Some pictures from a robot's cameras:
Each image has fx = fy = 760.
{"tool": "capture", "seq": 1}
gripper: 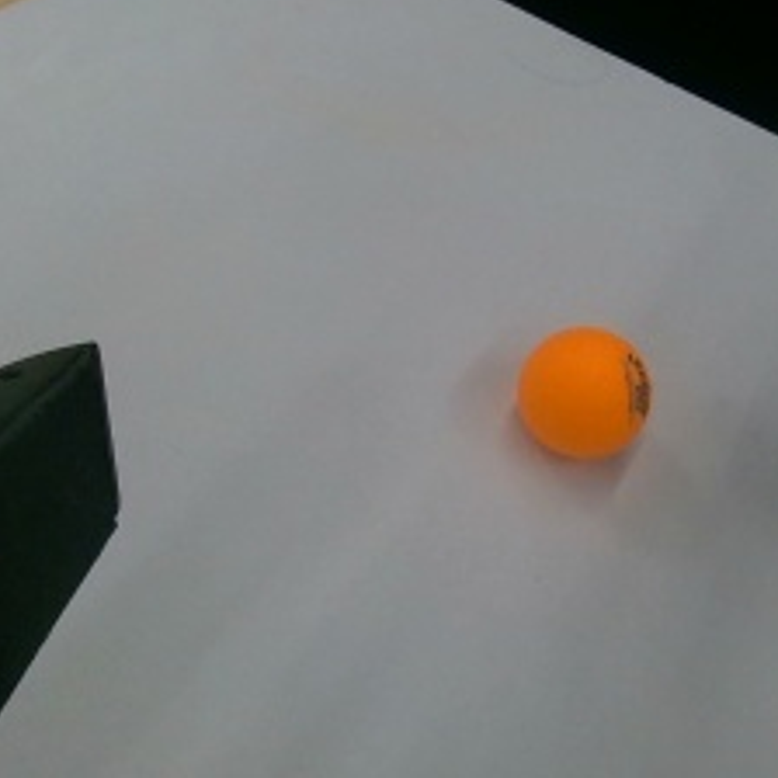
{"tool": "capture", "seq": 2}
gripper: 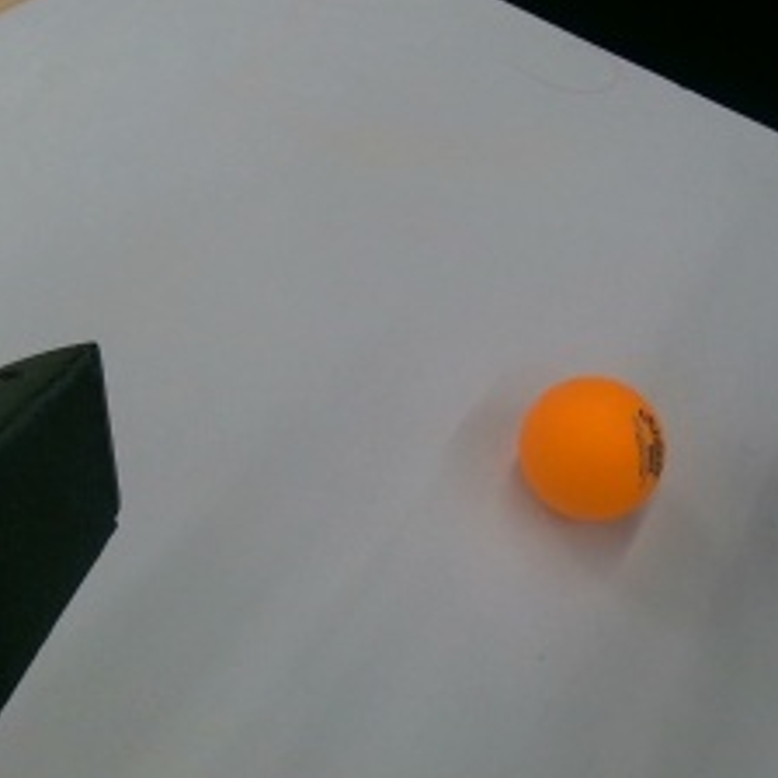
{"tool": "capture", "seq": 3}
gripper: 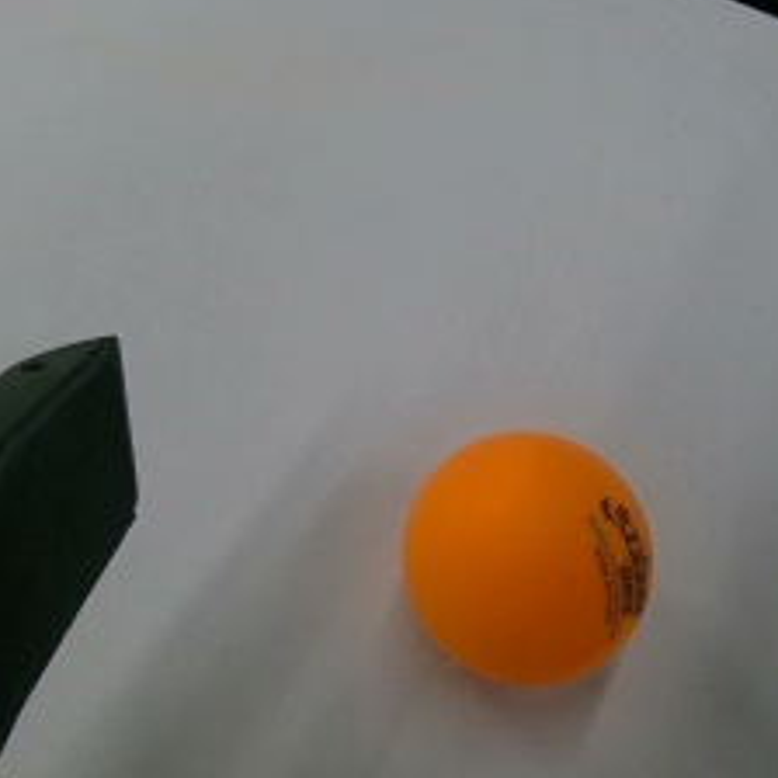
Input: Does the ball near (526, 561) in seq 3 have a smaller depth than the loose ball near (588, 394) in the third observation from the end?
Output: Yes
